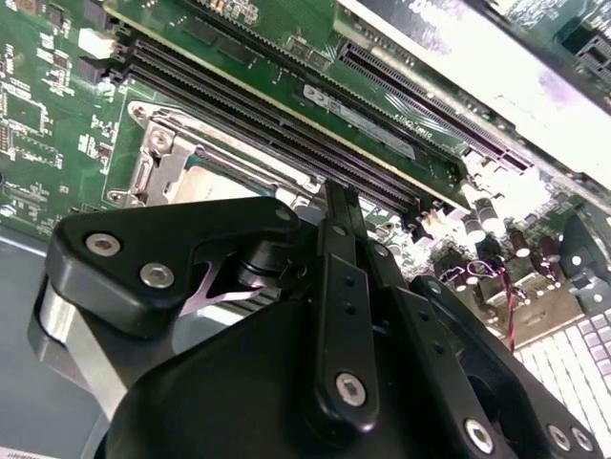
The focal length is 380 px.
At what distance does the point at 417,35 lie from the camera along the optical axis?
6.5 centimetres

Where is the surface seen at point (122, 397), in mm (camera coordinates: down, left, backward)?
(29, 31, -64)

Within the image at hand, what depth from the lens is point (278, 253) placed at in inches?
4.29

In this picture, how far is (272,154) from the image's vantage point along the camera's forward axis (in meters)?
0.166

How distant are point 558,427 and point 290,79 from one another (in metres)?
0.121

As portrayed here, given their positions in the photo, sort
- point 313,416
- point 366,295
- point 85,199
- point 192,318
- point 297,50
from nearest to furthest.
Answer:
point 313,416
point 366,295
point 297,50
point 85,199
point 192,318

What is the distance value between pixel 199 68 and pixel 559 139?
0.119 metres

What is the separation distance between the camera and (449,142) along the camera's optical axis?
0.509 ft

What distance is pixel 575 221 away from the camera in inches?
6.87

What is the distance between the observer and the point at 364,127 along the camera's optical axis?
0.132 metres

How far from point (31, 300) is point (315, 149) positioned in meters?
0.176

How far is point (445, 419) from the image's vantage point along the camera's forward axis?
0.216 ft

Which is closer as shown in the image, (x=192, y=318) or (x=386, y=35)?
(x=386, y=35)

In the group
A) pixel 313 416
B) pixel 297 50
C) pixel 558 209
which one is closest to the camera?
pixel 313 416

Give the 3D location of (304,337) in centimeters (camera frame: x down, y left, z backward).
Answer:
(2.3, 0.0, -7.8)

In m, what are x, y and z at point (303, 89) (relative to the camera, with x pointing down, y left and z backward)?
(-0.046, 0.001, -0.126)

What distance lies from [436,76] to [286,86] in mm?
64

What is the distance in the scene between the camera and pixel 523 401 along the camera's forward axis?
0.280 ft

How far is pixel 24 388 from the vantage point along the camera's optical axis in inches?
7.06

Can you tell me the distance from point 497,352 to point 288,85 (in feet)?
0.332

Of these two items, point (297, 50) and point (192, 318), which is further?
point (192, 318)
